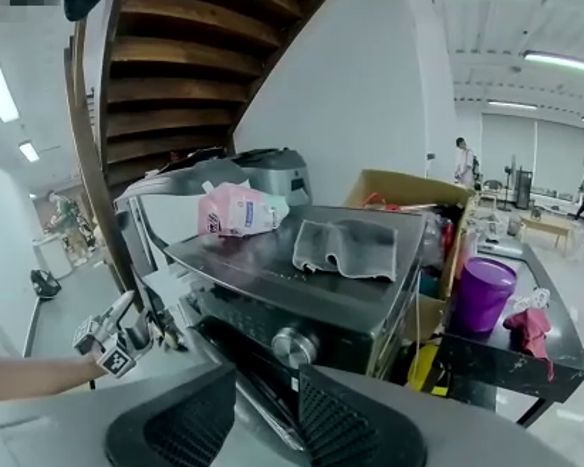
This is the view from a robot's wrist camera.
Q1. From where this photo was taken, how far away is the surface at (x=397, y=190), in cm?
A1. Approximately 103.5 centimetres

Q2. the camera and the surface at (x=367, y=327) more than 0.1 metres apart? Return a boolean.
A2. True

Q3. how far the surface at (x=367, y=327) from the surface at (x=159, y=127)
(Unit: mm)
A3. Approximately 1816 millimetres

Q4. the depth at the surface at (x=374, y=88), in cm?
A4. Approximately 126.3 centimetres

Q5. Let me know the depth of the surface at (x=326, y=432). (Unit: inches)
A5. Approximately 2.9 inches

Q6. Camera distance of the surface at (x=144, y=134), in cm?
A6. Approximately 139.5 centimetres

